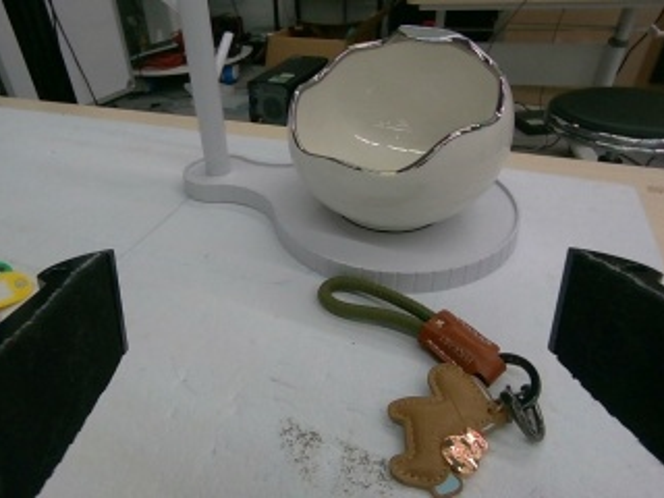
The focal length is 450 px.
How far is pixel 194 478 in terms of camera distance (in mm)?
177

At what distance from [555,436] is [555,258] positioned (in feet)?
0.43

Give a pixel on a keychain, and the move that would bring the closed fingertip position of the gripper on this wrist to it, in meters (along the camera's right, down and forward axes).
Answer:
(440, 382), offset (0.050, 0.053, 0.093)

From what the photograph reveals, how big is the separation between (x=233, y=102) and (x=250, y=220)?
8.320ft

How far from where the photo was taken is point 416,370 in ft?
0.74

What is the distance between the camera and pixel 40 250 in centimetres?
29.9

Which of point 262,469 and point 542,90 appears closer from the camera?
point 262,469

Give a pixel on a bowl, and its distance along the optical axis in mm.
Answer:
(401,125), 334 mm

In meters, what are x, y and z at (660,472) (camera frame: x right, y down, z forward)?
(0.127, 0.087, 0.188)

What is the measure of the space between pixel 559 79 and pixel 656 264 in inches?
86.69

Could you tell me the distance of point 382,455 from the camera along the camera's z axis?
189 millimetres

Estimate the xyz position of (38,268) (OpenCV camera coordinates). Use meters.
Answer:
(-0.196, 0.013, 0.282)

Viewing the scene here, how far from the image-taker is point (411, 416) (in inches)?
7.70

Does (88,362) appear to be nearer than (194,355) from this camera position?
Yes

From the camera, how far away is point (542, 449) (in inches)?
7.62

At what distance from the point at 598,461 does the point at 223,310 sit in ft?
0.61

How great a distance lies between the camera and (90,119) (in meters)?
0.51

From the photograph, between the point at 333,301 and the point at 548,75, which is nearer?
the point at 333,301

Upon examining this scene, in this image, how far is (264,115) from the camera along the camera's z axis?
1.67 metres
